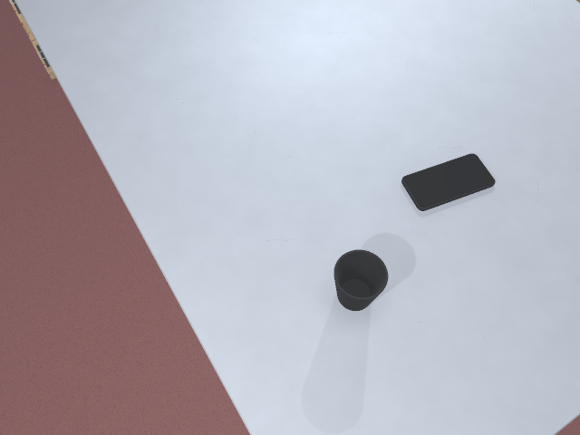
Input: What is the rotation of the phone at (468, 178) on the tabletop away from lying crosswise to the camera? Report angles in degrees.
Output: 22°
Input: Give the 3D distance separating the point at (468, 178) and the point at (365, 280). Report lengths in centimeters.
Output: 27.3 cm
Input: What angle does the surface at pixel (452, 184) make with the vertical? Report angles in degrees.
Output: 90°
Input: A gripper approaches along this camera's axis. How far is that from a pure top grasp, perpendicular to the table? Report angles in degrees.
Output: 30°
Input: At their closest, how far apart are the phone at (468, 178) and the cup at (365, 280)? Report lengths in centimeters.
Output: 16.2 cm
